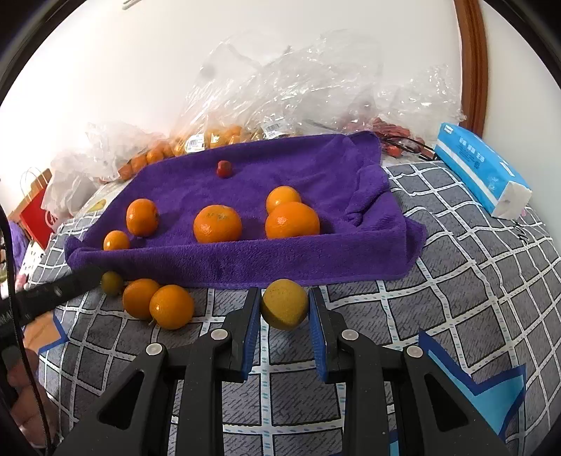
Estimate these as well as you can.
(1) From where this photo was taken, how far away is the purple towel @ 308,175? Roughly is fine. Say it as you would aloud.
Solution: Twenty-five centimetres
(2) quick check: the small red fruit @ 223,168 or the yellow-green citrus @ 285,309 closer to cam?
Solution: The yellow-green citrus
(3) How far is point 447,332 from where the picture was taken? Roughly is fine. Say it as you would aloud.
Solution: Ten centimetres
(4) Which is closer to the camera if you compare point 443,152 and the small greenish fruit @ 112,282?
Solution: The small greenish fruit @ 112,282
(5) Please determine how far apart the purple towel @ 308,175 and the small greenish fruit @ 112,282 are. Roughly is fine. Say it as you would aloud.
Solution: Twenty-four centimetres
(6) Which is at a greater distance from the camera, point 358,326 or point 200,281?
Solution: Point 200,281
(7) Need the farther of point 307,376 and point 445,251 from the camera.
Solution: Point 445,251
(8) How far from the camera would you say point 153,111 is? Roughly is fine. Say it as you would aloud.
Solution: Thirty-nine centimetres
